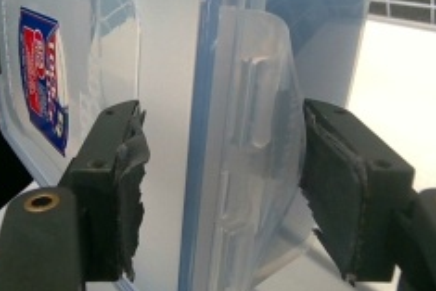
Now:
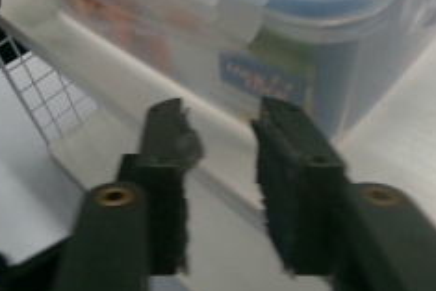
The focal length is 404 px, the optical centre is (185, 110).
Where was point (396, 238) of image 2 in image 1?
on the gripper
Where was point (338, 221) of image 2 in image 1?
on the gripper
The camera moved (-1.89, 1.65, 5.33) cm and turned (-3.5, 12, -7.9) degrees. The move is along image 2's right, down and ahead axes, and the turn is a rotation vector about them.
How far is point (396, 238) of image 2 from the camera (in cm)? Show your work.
Match in image 1: it moves with the camera, so can't triangulate
Depth by eye ≈ 5.8 cm
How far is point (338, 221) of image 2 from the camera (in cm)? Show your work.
Match in image 1: it moves with the camera, so can't triangulate
Depth by eye ≈ 7.2 cm
